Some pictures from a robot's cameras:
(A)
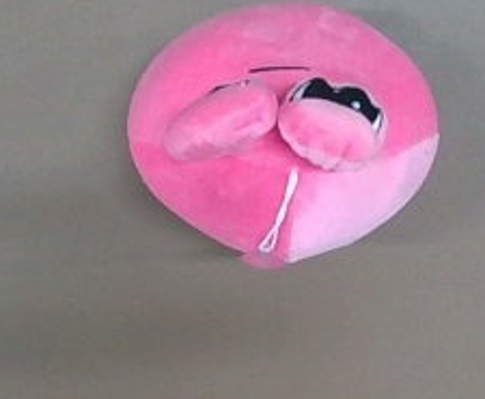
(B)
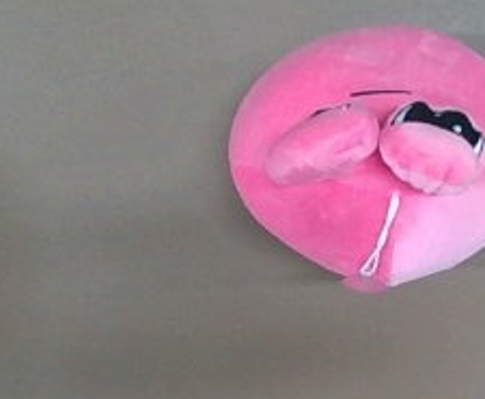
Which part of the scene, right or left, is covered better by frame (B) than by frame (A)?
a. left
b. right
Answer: a
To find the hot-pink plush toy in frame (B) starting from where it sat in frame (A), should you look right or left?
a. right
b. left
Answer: a
